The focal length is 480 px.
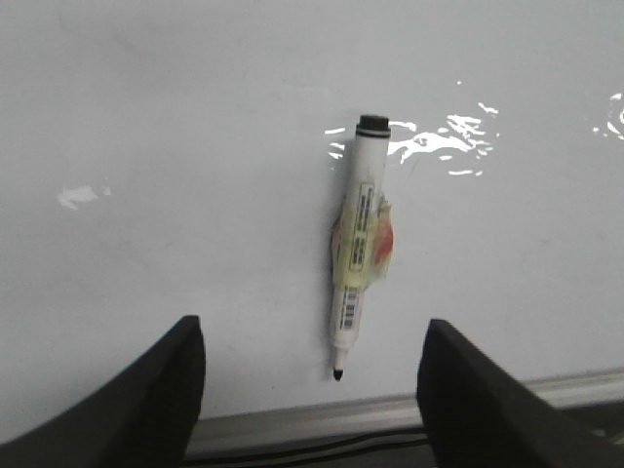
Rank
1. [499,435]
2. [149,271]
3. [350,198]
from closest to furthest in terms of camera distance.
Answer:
[499,435]
[350,198]
[149,271]

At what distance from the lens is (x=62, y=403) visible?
261 millimetres

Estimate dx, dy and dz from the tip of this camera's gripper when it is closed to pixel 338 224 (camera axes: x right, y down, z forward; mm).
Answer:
(13, -28, 115)

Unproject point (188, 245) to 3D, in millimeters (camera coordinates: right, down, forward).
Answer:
(-62, 15, 242)

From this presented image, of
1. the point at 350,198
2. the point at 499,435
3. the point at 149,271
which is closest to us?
the point at 499,435

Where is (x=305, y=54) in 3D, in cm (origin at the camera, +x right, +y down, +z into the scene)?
(-0.3, -7.4, 22.1)

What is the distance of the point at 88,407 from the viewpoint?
0.08m

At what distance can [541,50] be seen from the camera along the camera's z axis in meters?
0.22

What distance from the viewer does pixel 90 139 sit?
22.8 centimetres

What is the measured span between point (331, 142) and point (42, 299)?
16.6 centimetres

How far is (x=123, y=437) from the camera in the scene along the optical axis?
6.9 cm

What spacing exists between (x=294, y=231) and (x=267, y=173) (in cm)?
3.2

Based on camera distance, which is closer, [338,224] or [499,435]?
[499,435]

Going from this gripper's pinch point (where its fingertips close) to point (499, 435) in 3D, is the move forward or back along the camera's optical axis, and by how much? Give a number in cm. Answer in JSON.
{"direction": "back", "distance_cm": 4.3}

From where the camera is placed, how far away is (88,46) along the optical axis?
21.8 cm

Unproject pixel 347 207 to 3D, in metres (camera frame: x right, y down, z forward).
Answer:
(0.016, -0.003, 0.219)

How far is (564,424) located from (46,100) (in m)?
0.23

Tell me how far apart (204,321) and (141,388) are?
17.6cm

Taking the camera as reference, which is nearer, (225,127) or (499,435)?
(499,435)

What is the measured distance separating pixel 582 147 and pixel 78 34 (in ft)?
0.79

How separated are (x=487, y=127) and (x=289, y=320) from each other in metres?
0.14

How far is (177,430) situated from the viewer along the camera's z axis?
0.315 ft

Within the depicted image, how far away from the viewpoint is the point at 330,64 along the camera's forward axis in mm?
223

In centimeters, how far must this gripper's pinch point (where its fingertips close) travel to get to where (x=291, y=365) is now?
15.1

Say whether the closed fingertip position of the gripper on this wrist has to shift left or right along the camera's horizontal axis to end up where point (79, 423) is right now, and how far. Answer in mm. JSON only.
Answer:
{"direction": "left", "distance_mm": 34}

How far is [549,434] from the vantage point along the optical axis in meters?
0.07
